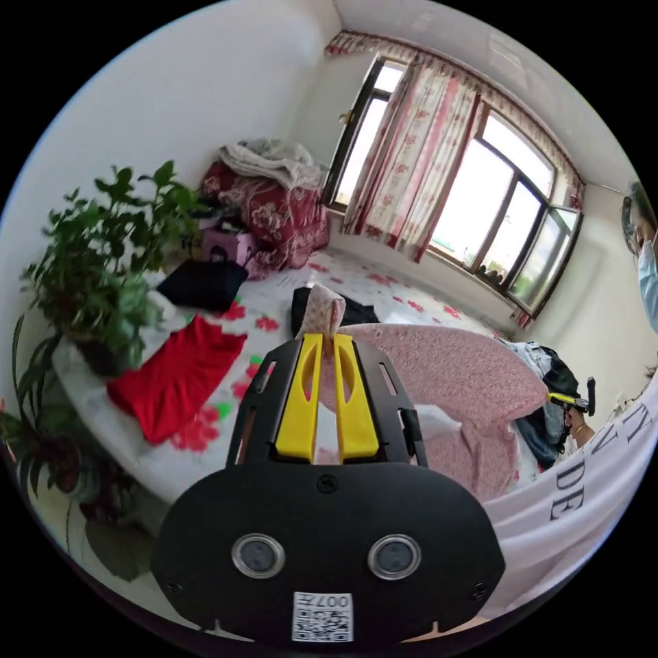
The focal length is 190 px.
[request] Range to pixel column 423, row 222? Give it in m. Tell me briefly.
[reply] About 1.445 metres.
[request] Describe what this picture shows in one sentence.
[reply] A gripper with yellow fingers holds a piece of pink fabric above a bed with a floral cover and scattered clothes, in a room with a curtained window and leafy plants.
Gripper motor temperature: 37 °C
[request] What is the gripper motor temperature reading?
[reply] The gripper motor temperature reads 37 °C.
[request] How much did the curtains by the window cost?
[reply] I can't tell what the curtains cost from a photo.
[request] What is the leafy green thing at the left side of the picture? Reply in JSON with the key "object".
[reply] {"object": "potted plant"}
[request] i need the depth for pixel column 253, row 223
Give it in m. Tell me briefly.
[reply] 0.793 metres from the camera.
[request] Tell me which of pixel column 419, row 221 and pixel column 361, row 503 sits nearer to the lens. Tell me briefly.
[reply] It's pixel column 361, row 503.
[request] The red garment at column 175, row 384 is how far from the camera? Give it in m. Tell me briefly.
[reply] Estimated at 0.352 metres.
